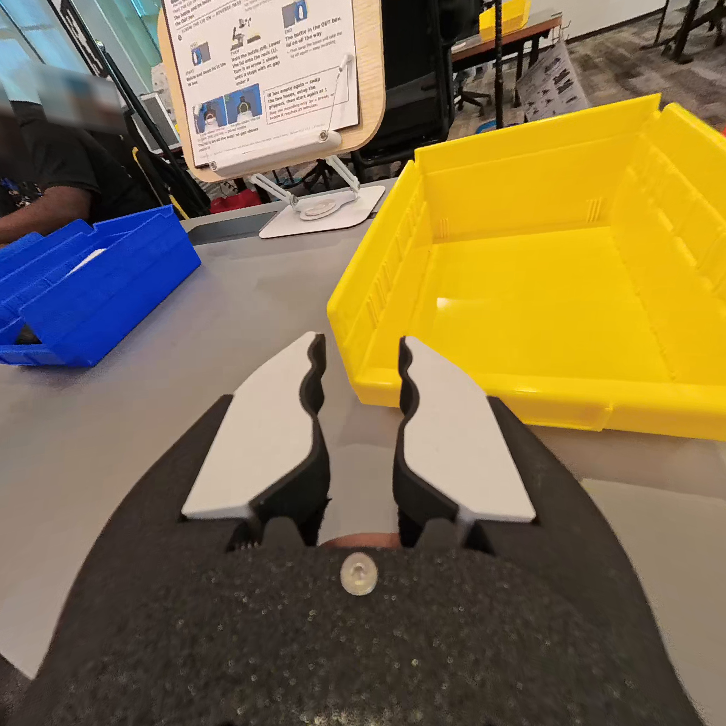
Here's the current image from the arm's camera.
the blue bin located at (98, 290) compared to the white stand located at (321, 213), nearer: The blue bin
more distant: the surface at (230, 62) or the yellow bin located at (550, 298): The surface at (230, 62)
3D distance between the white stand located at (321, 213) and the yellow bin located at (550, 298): 435mm
